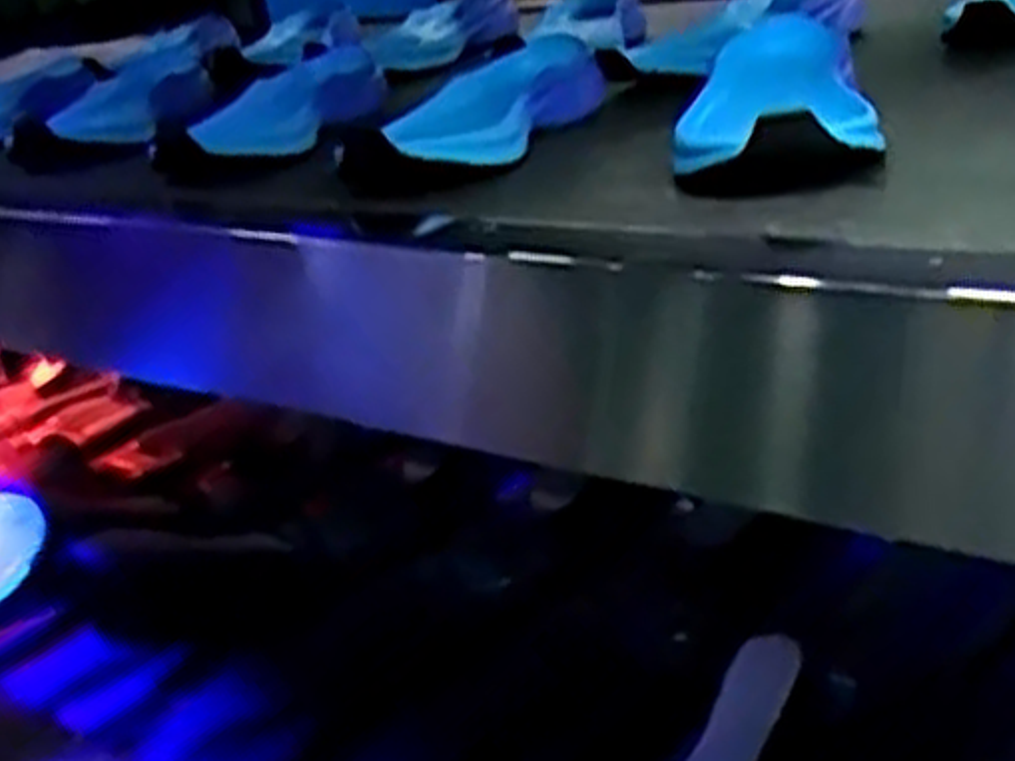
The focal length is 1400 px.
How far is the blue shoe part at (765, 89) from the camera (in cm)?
69.7
